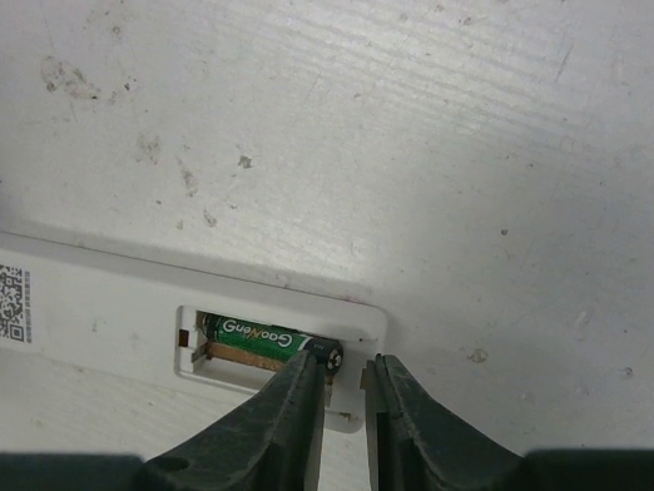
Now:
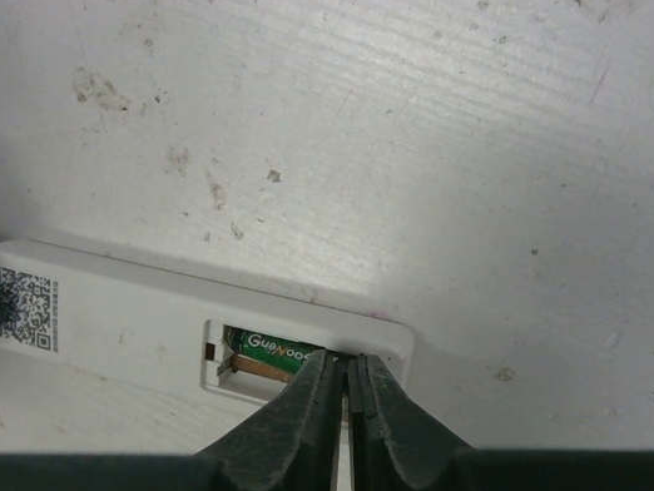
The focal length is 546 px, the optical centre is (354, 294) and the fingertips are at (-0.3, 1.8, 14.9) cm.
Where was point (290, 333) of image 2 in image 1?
[263, 318]
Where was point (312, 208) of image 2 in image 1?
[283, 193]
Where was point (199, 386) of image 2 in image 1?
[174, 373]
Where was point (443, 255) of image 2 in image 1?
[414, 238]
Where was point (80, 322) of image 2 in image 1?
[53, 312]
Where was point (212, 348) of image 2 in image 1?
[186, 335]
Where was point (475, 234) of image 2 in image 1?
[445, 216]
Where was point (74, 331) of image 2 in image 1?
[47, 321]
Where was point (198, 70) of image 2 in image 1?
[167, 57]
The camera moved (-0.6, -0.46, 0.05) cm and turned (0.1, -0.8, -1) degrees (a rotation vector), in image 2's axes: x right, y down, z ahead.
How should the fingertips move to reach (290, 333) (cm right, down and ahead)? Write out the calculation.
Same point in image 1: (263, 318)
Lens distortion: small
Without the rotation = (263, 318) rotated by (-0.1, 0.8, 1) degrees = (270, 317)
Shift in x = 270 - 290 = -20 px
Pixels from centre = 270 - 354 = -84 px
Depth = (focal length * move right - pixels from centre * move ahead) / shift = (546 * (-0.6) - (-84) * 0.05) / (-20) = (-327.6 - (-4.2)) / (-20) = -323.4 / (-20) = 16.2 cm
Right of the camera = (x - centre x) * depth / focal length = (290 - 354) * 16.2 / 546 = -1.9 cm
Down from the camera = (y - centre y) * depth / focal length = (333 - 294) * 16.2 / 546 = 1.2 cm
From the fingertips = (right, down, depth) - fingertips = (-1.9, 1.2, 16.2) - (-0.3, 1.8, 14.9) = (-1.6, -0.6, 1.3) cm
Is that point where the fingertips would close? maybe
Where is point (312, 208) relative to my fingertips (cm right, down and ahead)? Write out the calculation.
Same point in image 1: (283, 193)
Lens distortion: small
Without the rotation = (283, 193) rotated by (-0.1, 0.8, 1) degrees = (293, 193)
Shift in x = 293 - 312 = -19 px
Pixels from centre = 293 - 354 = -61 px
Depth = (focal length * move right - pixels from centre * move ahead) / shift = (546 * (-0.6) - (-61) * 0.05) / (-19) = (-327.6 - (-3.05)) / (-19) = -324.55 / (-19) = 17.1 cm
Right of the camera = (x - centre x) * depth / focal length = (312 - 354) * 17.1 / 546 = -1.3 cm
Down from the camera = (y - centre y) * depth / focal length = (208 - 294) * 17.1 / 546 = -2.7 cm
From the fingertips = (right, down, depth) - fingertips = (-1.3, -2.7, 17.1) - (-0.3, 1.8, 14.9) = (-1.0, -4.5, 2.2) cm
Is that point where the fingertips would close? no
